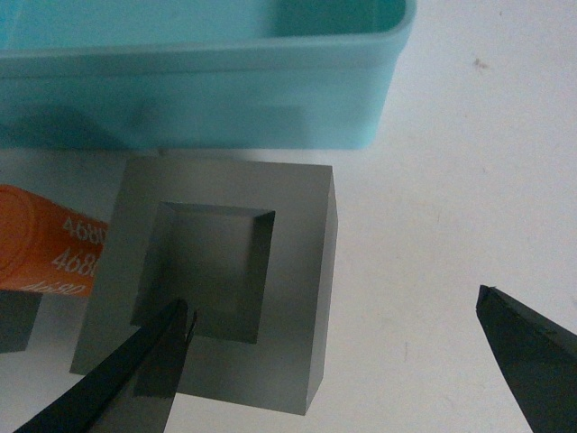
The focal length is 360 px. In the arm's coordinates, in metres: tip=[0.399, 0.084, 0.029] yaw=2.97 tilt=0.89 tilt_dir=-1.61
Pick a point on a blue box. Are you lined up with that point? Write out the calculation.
Blue box: pixel (199, 100)
Spot straight below the gripper: (322, 312)
Error right in the picture ≈ -0.061 m
Error up in the picture ≈ 0.103 m
Picture right, in the arm's axes = (cos(yaw), sin(yaw)) = (cos(2.97), sin(2.97)) = (-0.985, 0.171)
Picture up, in the arm's axes = (-sin(yaw), cos(yaw)) = (-0.171, -0.985)
Move = error right * picture right + error up * picture up = -0.061 * (-0.985, 0.171) + 0.103 * (-0.171, -0.985) = (0.042, -0.112) m
New position = tip + move = (0.399, 0.084) + (0.042, -0.112) = (0.441, -0.028) m
Distance to move = sqrt(0.042^2 + (-0.112)^2) = 0.120 m
Lined up (within 0.02 m)? 0.120 >= 0.02, so no
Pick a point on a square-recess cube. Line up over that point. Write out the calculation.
Square-recess cube: pixel (288, 271)
Spot straight below the gripper: (322, 312)
Error right in the picture ≈ -0.013 m
Error up in the picture ≈ 0.014 m
Picture right, in the arm's axes = (cos(yaw), sin(yaw)) = (cos(2.97), sin(2.97)) = (-0.985, 0.171)
Picture up, in the arm's axes = (-sin(yaw), cos(yaw)) = (-0.171, -0.985)
Move = error right * picture right + error up * picture up = -0.013 * (-0.985, 0.171) + 0.014 * (-0.171, -0.985) = (0.010, -0.016) m
New position = tip + move = (0.399, 0.084) + (0.010, -0.016) = (0.409, 0.068) m
Distance to move = sqrt(0.010^2 + (-0.016)^2) = 0.019 m
Lined up to begin with (within 0.02 m)? 0.019 < 0.02, so yes
